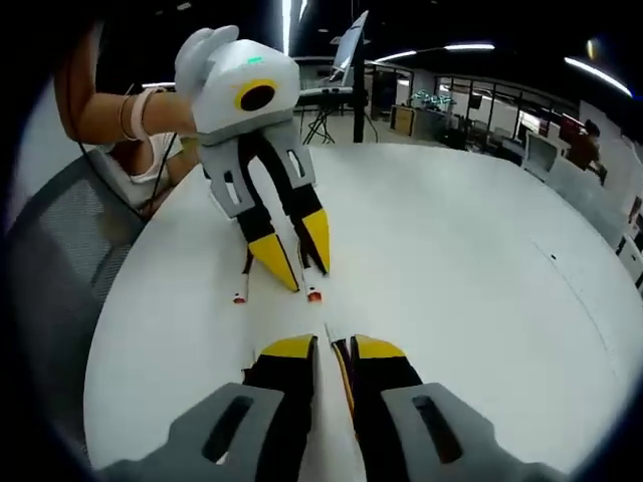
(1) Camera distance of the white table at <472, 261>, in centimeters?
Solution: 18.2
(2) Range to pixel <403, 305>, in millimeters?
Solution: 149
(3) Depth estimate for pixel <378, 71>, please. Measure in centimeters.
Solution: 382.0
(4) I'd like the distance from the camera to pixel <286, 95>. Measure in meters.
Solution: 0.113
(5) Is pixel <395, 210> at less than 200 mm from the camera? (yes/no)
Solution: no
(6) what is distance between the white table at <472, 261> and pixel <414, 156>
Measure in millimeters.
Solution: 373
